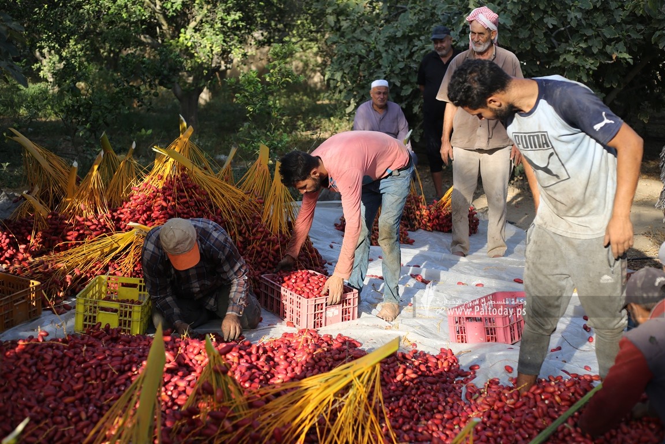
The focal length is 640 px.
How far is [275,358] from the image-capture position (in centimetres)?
307

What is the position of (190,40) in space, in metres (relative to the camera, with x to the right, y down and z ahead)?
(-1.88, -2.41, 8.56)

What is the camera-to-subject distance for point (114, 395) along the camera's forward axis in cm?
271

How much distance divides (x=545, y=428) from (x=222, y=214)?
262cm

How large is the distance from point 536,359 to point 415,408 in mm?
581

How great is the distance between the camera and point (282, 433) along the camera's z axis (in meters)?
2.31

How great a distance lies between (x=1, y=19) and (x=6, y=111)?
5.71 metres

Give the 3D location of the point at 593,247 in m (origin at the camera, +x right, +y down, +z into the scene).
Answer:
(1.02, 0.10, 2.53)

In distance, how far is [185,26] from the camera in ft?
30.0

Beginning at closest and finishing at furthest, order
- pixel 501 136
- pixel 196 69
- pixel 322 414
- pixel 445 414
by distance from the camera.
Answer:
pixel 322 414 → pixel 445 414 → pixel 501 136 → pixel 196 69

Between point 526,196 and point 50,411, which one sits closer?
point 50,411

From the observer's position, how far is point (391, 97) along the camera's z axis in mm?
7688

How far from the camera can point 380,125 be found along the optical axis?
5812 millimetres

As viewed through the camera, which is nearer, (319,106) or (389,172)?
(389,172)

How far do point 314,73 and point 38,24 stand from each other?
6.80 meters

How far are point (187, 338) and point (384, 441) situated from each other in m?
1.27

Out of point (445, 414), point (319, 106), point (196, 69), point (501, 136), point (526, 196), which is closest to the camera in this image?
point (445, 414)

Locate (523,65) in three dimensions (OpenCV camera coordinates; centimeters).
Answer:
(211, -172, 709)

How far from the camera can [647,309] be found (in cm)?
249

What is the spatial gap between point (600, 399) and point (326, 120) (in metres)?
9.31

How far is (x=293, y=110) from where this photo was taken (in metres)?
12.1

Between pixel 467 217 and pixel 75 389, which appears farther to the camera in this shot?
pixel 467 217

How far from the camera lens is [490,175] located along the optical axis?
16.8ft
